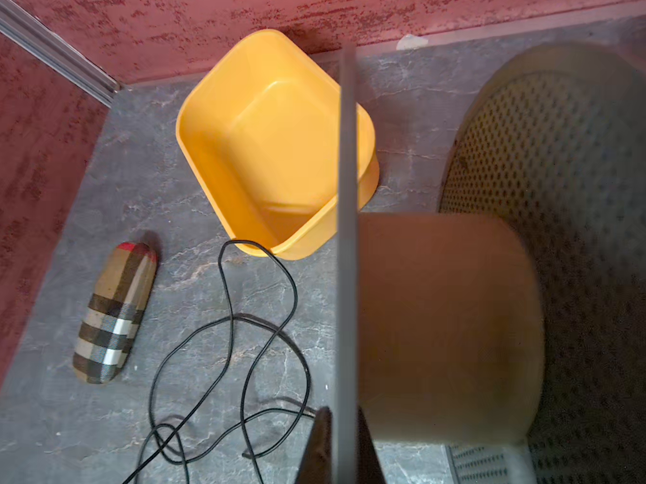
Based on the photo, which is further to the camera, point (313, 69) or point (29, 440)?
point (29, 440)

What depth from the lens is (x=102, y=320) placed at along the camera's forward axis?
0.390m

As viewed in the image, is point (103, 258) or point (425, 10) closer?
point (425, 10)

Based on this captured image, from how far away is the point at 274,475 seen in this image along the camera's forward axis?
29.6 centimetres

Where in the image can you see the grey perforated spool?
(602, 271)

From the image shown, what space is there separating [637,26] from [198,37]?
1.647ft

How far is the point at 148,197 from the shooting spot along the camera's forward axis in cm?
47.8

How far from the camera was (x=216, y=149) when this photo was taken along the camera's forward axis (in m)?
0.420

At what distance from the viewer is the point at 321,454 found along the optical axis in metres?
0.074

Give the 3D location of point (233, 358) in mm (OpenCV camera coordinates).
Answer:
(-94, 115, 346)

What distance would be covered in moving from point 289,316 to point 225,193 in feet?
0.473

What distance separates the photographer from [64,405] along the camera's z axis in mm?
427

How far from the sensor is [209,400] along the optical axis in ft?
1.130

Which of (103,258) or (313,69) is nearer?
(313,69)

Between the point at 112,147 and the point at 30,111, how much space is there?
139 millimetres

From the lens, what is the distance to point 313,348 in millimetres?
314

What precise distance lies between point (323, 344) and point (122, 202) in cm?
38.4

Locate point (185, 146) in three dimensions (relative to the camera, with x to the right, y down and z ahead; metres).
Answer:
(-0.153, -0.100, 0.371)
